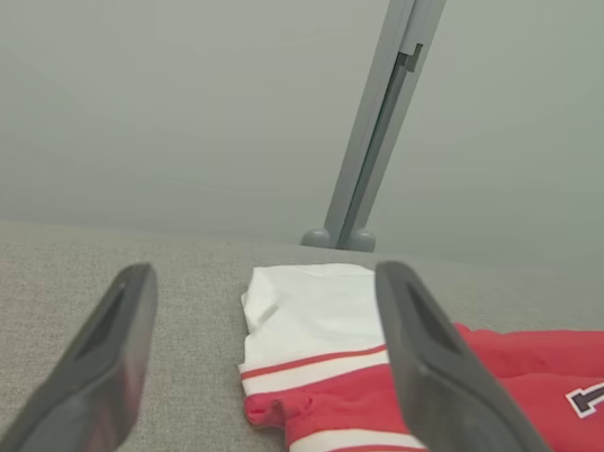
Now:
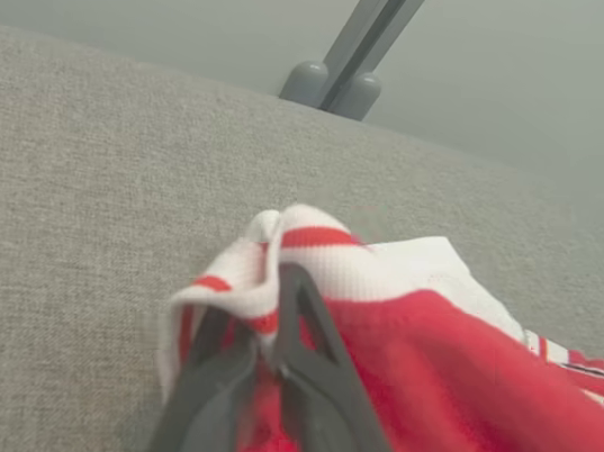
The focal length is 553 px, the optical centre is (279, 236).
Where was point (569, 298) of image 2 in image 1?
[476, 321]
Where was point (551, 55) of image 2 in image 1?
[502, 187]
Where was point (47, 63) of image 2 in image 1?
[127, 236]
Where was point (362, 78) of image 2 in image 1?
[358, 233]
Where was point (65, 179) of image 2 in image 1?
hidden
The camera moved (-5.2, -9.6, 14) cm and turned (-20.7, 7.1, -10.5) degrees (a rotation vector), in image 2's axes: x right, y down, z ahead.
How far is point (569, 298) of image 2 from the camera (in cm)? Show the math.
Same point in image 1: (476, 321)
Lens distortion: small
Without the rotation = (476, 321) rotated by (20.7, -7.1, 10.5) degrees = (402, 148)
Parallax in x = 402 - 569 = -167 px
Pixels from centre = 402 - 279 = 123 px
Depth = (focal length * move right - pixels from centre * move ahead) / parallax = (553 * (-5.2) - 123 * 14) / (-167) = (-2875.6 - 1722) / (-167) = -4597.6 / (-167) = 27.5 cm
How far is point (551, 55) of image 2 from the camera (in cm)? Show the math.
Same point in image 1: (502, 187)
Lens distortion: small
Without the rotation = (502, 187) rotated by (20.7, -7.1, 10.5) degrees = (465, 17)
Parallax in x = 465 - 551 = -86 px
Pixels from centre = 465 - 279 = 186 px
Depth = (focal length * move right - pixels from centre * move ahead) / parallax = (553 * (-5.2) - 186 * 14) / (-86) = (-2875.6 - 2604) / (-86) = -5479.6 / (-86) = 63.7 cm
